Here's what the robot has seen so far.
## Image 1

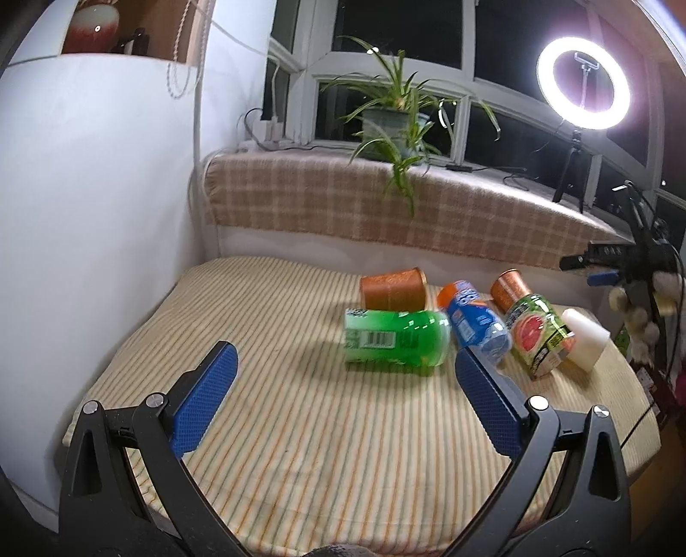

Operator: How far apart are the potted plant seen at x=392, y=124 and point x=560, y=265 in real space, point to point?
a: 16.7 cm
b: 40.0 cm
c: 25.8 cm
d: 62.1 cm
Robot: b: 40.0 cm
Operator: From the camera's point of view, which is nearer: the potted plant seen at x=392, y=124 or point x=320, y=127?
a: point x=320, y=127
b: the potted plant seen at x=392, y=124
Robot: b: the potted plant seen at x=392, y=124
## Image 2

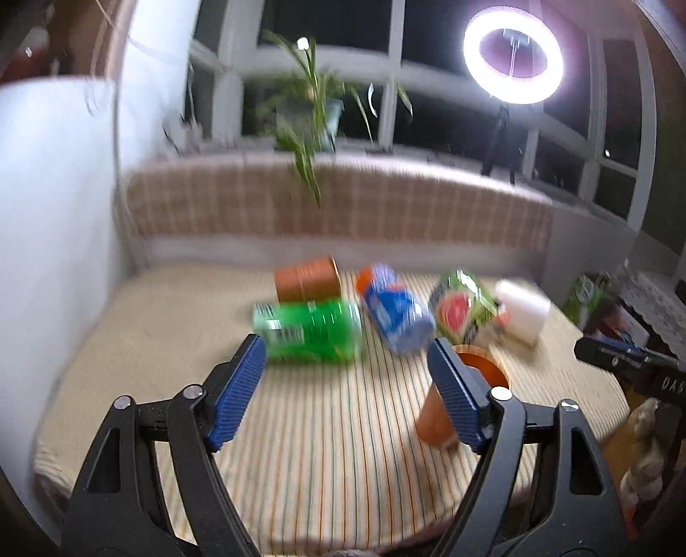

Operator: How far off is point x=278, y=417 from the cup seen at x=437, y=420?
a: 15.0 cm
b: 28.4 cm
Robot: a: 15.0 cm
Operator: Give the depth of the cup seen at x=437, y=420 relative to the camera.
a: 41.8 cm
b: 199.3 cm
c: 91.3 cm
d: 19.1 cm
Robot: d: 19.1 cm
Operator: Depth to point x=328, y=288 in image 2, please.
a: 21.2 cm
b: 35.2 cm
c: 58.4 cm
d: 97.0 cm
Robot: b: 35.2 cm
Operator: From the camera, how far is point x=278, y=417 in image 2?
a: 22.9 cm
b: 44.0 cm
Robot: a: 22.9 cm
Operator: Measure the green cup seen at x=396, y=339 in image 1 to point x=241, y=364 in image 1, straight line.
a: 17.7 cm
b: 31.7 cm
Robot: a: 17.7 cm
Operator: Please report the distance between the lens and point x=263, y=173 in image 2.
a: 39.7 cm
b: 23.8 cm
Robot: a: 39.7 cm
